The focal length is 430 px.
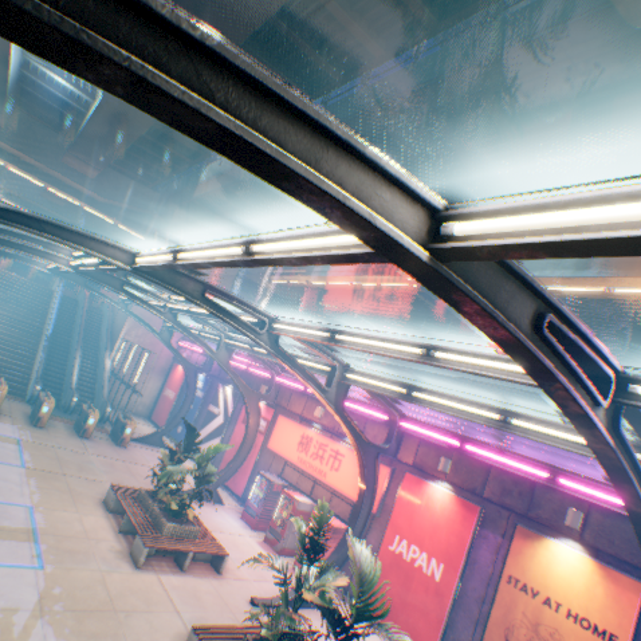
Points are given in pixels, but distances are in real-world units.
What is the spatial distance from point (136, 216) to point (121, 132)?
11964mm

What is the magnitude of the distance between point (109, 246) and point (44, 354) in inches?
798

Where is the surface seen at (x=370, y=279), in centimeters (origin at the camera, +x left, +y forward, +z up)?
(-299, 2715, 252)

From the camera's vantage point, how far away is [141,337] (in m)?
29.6

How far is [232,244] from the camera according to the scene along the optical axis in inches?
205

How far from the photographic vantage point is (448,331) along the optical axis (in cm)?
4194

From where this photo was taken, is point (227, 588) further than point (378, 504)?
No

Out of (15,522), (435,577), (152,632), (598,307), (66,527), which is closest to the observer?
(152,632)

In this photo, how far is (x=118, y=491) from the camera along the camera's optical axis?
13.1m

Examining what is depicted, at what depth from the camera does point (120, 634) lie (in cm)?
786

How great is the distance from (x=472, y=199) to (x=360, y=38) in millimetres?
6742

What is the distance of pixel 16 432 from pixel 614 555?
19799 millimetres

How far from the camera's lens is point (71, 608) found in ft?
26.2

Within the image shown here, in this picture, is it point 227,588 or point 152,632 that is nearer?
point 152,632

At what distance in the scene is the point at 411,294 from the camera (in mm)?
58383

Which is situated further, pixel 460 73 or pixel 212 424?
pixel 212 424

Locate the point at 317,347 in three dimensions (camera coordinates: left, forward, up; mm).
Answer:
(140, 11677, -752)

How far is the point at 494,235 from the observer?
2662 mm

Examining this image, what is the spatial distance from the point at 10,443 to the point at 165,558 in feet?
27.1

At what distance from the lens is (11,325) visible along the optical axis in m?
24.6

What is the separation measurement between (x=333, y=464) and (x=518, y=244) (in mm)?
14959

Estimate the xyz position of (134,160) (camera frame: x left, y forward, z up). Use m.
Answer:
(11.82, 26.27, 10.14)

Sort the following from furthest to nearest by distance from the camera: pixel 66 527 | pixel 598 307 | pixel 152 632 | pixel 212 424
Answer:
pixel 598 307 → pixel 212 424 → pixel 66 527 → pixel 152 632
